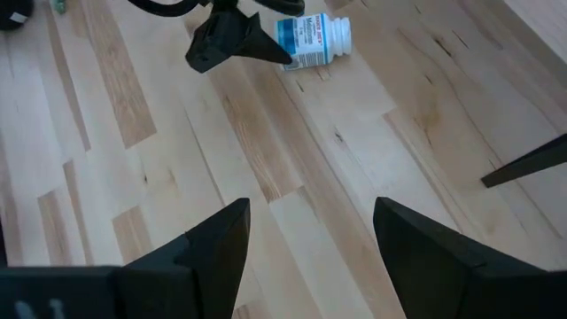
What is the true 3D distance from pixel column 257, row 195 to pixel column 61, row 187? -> Pixel column 61, row 187 lies at a distance from pixel column 257, row 195 of about 259mm.
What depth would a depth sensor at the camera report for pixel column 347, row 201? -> The photo places pixel column 347, row 201 at a depth of 300mm.
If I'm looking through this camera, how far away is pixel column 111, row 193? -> The distance between the camera and pixel column 111, row 193 comes out to 349mm.
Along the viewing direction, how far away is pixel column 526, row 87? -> Measured from the camera, pixel column 526, row 87 is 297mm away.
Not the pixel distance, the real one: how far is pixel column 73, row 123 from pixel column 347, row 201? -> Straight-line distance, pixel column 73, row 123 to pixel column 347, row 201: 375mm.
